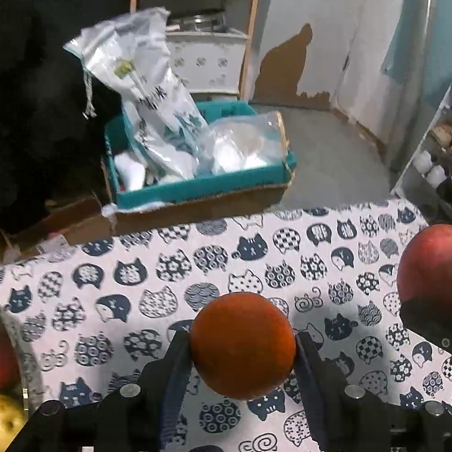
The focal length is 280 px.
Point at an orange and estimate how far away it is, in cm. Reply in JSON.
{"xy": [241, 337], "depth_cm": 10.0}
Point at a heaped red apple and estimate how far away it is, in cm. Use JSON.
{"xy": [448, 269], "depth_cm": 12.1}
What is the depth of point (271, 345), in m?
0.100
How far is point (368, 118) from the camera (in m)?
1.470
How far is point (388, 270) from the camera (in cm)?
38.7
